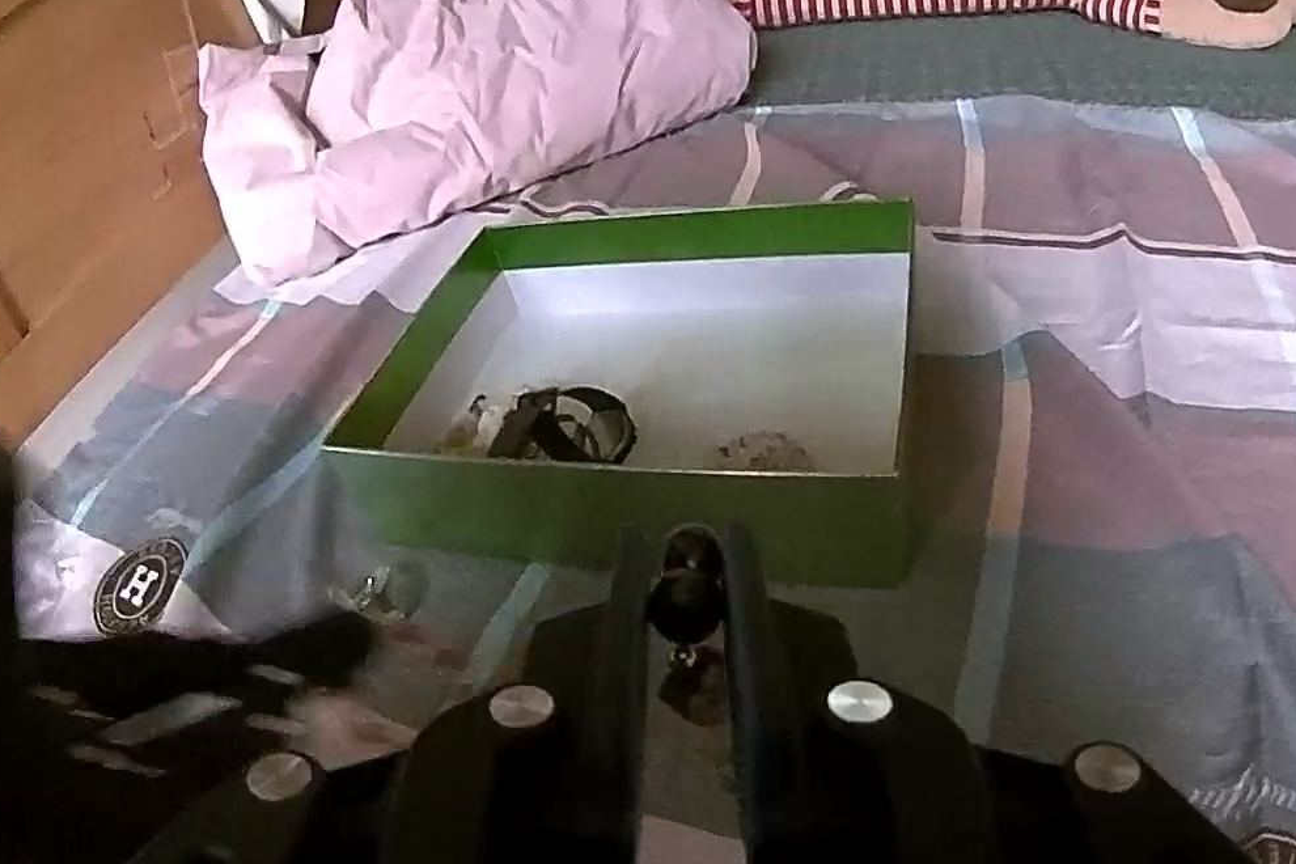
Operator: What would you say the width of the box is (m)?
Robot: ~0.287 m
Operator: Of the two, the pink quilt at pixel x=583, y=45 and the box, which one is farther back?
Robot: the pink quilt
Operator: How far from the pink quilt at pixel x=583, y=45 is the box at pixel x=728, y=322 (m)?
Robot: ~0.356 m
